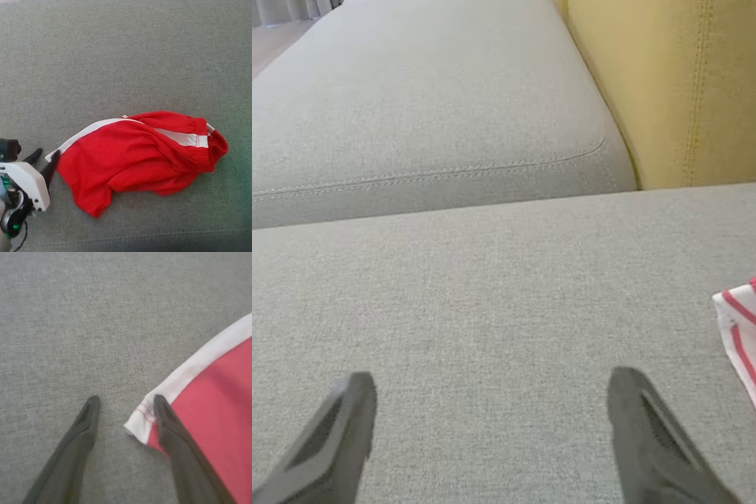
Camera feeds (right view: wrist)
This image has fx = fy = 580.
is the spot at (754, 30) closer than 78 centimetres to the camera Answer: yep
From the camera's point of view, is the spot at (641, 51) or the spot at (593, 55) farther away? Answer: The farther one is the spot at (593, 55).
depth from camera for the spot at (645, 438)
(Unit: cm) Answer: The spot at (645, 438) sits about 8.6 centimetres away.
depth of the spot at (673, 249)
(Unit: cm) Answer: That's 35.1 centimetres.
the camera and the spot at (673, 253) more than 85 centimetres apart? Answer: nope
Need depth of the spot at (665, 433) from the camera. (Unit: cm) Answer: Estimated at 8.9 centimetres.
